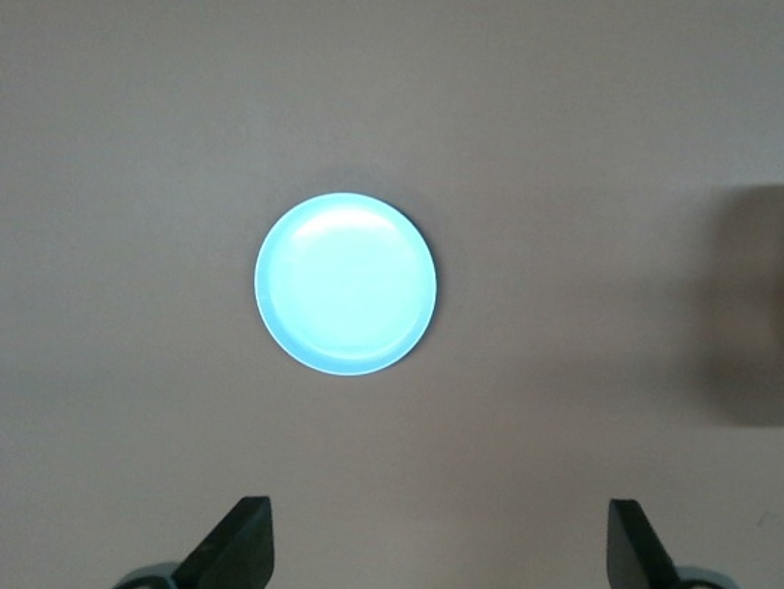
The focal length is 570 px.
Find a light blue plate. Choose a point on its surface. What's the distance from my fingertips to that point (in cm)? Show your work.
Where the fingertips would meet: pixel (439, 531), depth ~ 16.4 cm
Light blue plate: pixel (344, 271), depth ~ 58.8 cm
Forward = object depth - fingertip depth = 58.8 - 16.4 = 42.4 cm
Right of the fingertips ~ -12.4 cm
Down from the fingertips ~ -10.7 cm
Distance = sqrt(forward**2 + right**2 + down**2) = sqrt(42.4**2 + (-12.4)**2 + (-10.7)**2) = 45.5 cm
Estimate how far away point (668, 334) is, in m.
0.601
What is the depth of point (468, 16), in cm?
55.5
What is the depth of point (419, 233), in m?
0.582
